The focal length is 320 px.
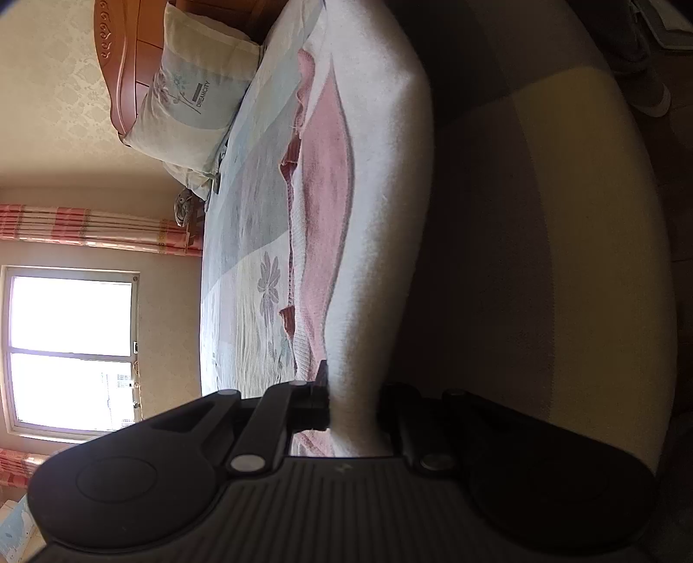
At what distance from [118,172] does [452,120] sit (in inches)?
98.86

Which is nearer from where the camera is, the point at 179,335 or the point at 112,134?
the point at 112,134

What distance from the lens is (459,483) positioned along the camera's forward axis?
53mm

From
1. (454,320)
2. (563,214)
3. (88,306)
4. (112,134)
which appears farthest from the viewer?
(88,306)

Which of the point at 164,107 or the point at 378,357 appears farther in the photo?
the point at 164,107

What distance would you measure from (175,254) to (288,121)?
2.246 meters

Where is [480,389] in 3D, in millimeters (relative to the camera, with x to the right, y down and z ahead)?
(61, 43, 130)

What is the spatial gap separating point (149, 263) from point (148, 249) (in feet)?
0.489

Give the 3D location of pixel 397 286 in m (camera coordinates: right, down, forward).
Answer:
(0.017, -0.002, 0.098)

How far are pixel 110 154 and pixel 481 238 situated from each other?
2.313 metres

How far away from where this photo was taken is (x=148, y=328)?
2173 mm

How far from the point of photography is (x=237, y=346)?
59.4 centimetres

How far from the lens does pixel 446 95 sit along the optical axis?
0.150 meters

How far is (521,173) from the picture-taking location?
115 millimetres

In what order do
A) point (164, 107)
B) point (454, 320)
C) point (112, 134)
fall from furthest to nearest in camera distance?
1. point (112, 134)
2. point (164, 107)
3. point (454, 320)

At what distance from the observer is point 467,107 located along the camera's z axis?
0.137m

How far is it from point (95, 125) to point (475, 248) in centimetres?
206.5

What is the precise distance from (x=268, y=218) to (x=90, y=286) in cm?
247.8

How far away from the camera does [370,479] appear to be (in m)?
0.057

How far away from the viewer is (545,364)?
0.104m

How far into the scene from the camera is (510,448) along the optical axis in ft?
0.198

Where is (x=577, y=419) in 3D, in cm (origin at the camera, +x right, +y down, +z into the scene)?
(8.6, 4.6, 8.8)

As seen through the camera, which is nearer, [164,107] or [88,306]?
[164,107]
